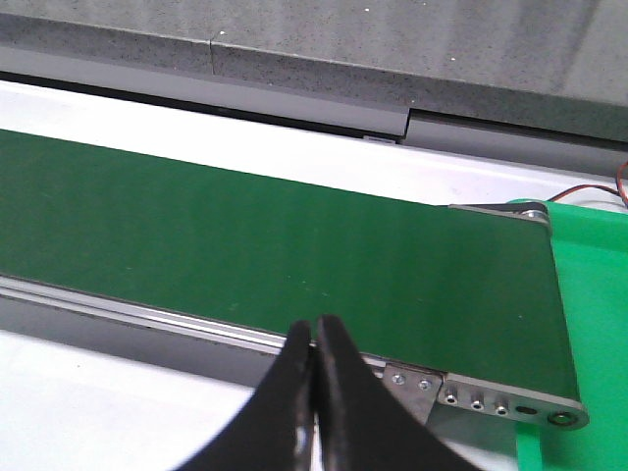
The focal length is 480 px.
Does the gap between the lens and the spot at pixel x=456, y=78 exceed 90cm?
nope
Is the spot at pixel x=374, y=404 farther from the camera than the spot at pixel x=442, y=369?
nope
From the camera's viewpoint, is the spot at pixel x=102, y=39 closer in than the spot at pixel x=22, y=444?
nope
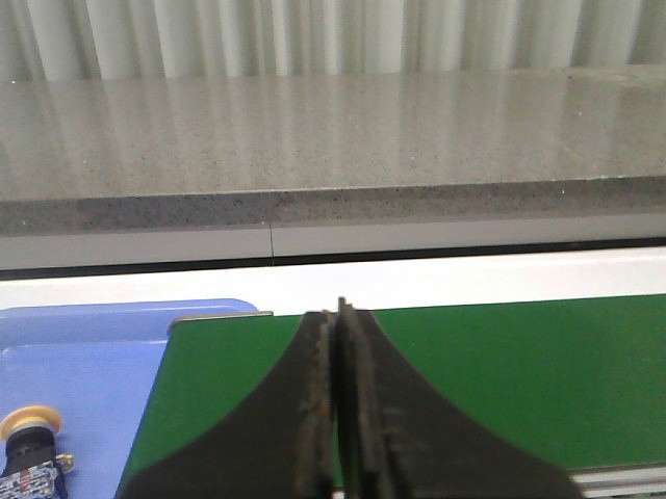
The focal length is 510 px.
Does the gap between the lens and the spot at pixel x=224, y=61 exceed 50cm?
yep
From the camera's viewpoint, is the spot at pixel x=225, y=251 closer in than the spot at pixel x=444, y=308?
nope
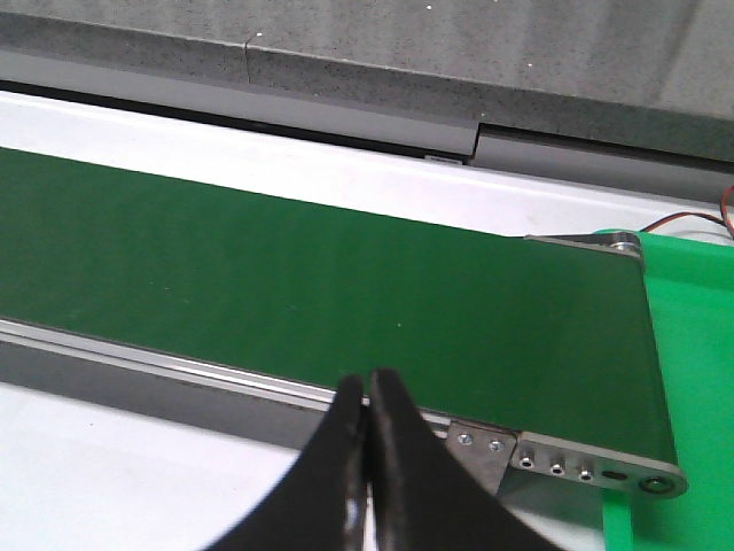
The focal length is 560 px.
Does the gap between the lens and the spot at pixel x=311, y=514 exceed 10cm?
nope
From the camera's viewpoint, is the spot at pixel x=629, y=257 closer in than the spot at pixel x=535, y=84?
yep
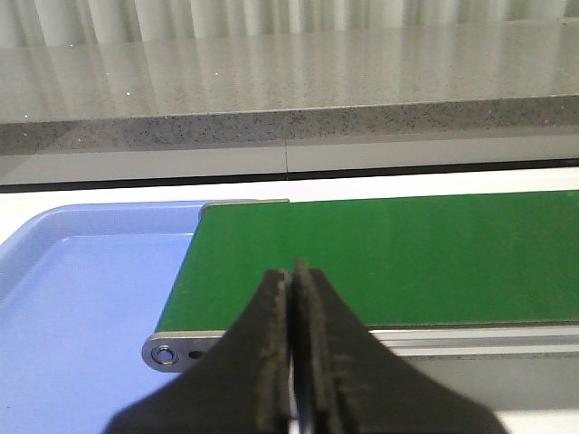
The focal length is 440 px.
Does the gap between the lens and the spot at pixel x=98, y=237 exceed 80cm?
nope
From the camera's viewpoint, is the spot at pixel x=523, y=183 closer in than the spot at pixel x=277, y=395?
nope
